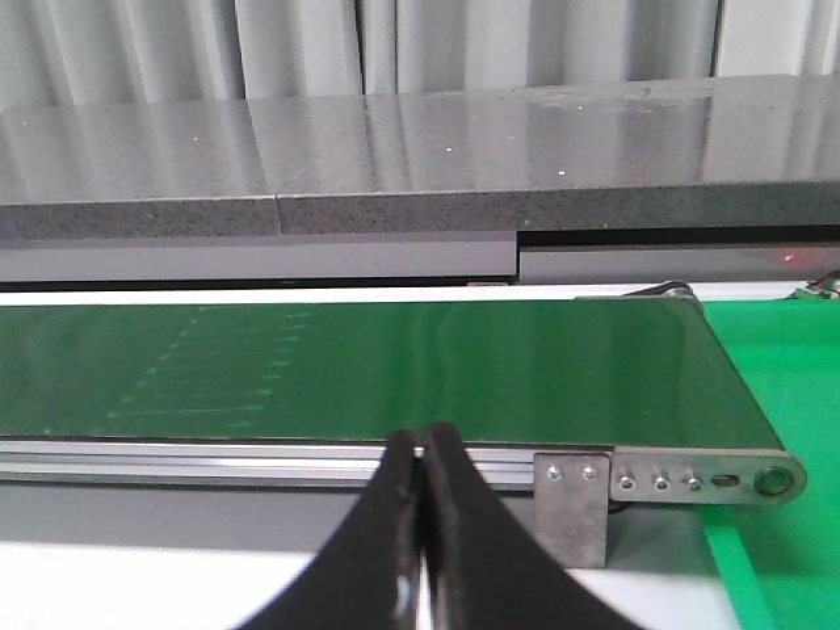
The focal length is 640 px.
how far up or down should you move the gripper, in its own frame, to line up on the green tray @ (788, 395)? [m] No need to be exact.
Shift 0.14 m down.
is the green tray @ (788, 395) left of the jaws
no
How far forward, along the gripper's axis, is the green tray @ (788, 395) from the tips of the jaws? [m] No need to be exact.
0.28 m ahead.
